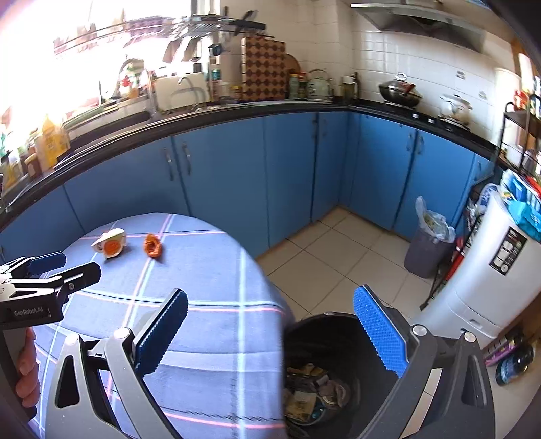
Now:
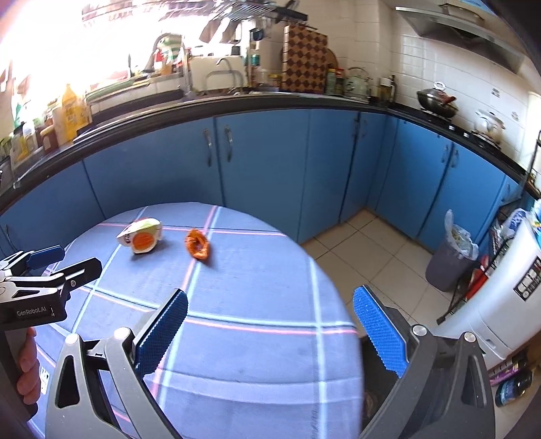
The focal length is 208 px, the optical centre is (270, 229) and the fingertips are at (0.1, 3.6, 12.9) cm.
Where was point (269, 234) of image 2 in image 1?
[210, 232]
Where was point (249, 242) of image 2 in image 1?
[193, 241]
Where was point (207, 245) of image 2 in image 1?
[160, 246]
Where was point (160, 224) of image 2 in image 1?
[125, 232]
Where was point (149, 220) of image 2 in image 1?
[116, 230]
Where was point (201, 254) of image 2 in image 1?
[154, 252]
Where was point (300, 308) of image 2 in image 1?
[227, 290]
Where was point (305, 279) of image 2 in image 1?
[234, 266]
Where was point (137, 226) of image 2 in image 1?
[107, 235]
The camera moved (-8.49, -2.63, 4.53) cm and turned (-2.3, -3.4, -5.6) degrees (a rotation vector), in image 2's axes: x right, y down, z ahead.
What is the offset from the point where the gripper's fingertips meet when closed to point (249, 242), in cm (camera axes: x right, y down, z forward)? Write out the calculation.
Match in image 1: (193, 241)
Lens distortion: too large to triangulate
Estimated depth ≈ 31.4 cm
Right of the camera ≈ -3.1 cm
Down from the camera ≈ 2.1 cm
Offset = (right, down, depth) - fingertips = (-3.1, 2.1, 31.4) - (0.1, 3.6, 12.9) = (-3.2, -1.5, 18.5) cm
Between the fingers? no
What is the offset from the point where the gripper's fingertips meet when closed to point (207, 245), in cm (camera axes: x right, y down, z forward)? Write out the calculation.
Match in image 1: (160, 246)
Lens distortion: too large to triangulate
Estimated depth ≈ 29.4 cm
Right of the camera ≈ -9.2 cm
Down from the camera ≈ 2.4 cm
Offset = (right, down, depth) - fingertips = (-9.2, 2.4, 29.4) - (0.1, 3.6, 12.9) = (-9.3, -1.2, 16.5) cm
Between the fingers? no
